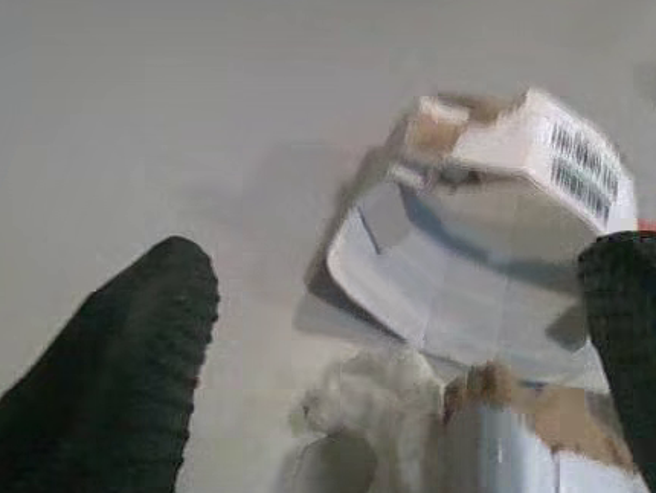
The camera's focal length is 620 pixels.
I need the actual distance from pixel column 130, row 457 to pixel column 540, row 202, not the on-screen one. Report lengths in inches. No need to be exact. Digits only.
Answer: 6
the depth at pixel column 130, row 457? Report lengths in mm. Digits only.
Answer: 68
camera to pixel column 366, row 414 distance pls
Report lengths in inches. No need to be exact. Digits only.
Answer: 7
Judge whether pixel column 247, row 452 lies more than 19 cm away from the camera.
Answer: No
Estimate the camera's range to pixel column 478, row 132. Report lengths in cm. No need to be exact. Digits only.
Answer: 21
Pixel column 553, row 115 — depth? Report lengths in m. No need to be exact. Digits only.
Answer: 0.22
